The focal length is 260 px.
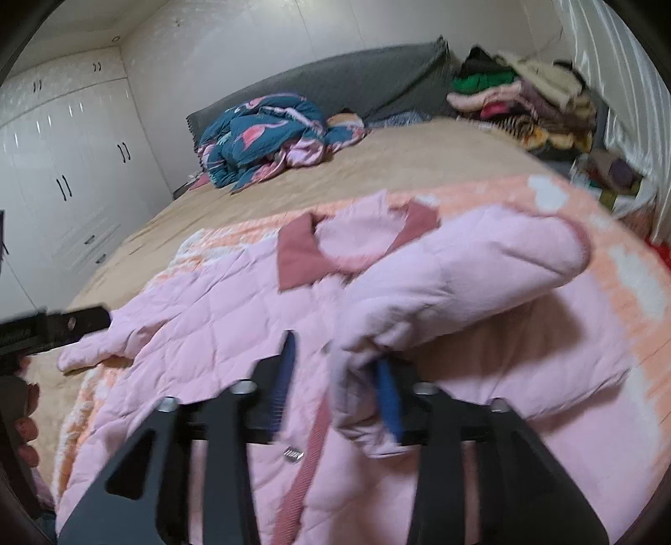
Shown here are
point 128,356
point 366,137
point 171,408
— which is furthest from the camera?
point 366,137

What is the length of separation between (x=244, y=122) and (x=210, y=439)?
1294mm

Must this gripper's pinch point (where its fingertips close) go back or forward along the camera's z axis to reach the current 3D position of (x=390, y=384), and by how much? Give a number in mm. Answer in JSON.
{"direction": "back", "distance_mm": 48}

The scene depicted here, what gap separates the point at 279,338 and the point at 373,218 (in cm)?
22.8

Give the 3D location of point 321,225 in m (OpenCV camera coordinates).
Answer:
(-0.019, -0.079, 0.407)

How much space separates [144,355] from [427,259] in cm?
35.2

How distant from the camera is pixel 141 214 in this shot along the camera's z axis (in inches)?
79.95

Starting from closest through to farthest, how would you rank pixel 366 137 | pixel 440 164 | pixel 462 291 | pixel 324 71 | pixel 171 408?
pixel 171 408 < pixel 462 291 < pixel 440 164 < pixel 366 137 < pixel 324 71

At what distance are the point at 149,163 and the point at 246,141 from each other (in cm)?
206.5

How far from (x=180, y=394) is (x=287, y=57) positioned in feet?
7.442

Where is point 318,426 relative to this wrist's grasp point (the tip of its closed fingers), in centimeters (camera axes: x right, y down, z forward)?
(-1.2, 7.5, 3.7)

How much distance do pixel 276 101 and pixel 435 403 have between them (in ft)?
4.895

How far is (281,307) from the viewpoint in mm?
290

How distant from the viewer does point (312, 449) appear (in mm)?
151

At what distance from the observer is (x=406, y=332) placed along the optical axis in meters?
0.097

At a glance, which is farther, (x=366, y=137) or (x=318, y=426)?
(x=366, y=137)

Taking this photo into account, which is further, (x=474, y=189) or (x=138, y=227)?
(x=138, y=227)

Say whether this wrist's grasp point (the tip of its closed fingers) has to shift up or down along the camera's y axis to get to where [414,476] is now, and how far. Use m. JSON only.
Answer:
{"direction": "down", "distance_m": 0.089}

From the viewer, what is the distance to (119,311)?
1.351 feet

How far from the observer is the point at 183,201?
135.1cm

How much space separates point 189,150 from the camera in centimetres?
207.5

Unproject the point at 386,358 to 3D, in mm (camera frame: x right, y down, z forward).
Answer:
(21, 33, 97)

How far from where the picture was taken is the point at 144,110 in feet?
5.783

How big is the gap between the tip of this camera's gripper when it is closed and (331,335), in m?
0.113

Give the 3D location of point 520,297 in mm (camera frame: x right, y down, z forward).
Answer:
(86, 10, 95)

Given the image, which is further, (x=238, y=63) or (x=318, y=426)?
(x=238, y=63)

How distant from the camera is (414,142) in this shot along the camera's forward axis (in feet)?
2.943
